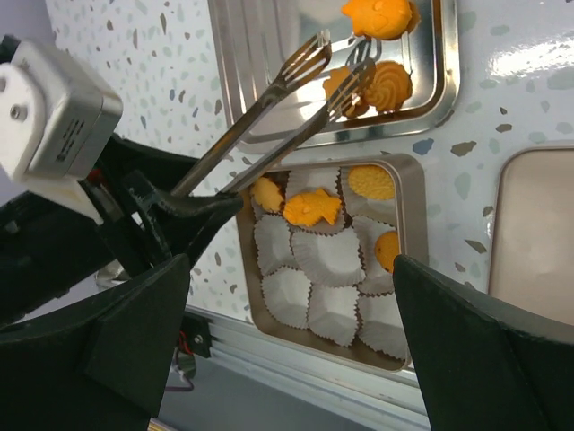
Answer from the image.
### Is the target, the fish-shaped orange cookie at 306,208, left or right of where the fingers are?
The answer is right.

### how far do I still have to push forward to be even with the swirl at 389,89
Roughly is fine.
Approx. 189 mm.

### Does the TCP fall short of the fish-shaped orange cookie at 306,208 after 300 mm along its heading? (Y/N)
N.

### What lateral offset do the fingertips have to make up to be aligned with the swirl at 389,89? Roughly is fine.
My estimate is 80 mm right.

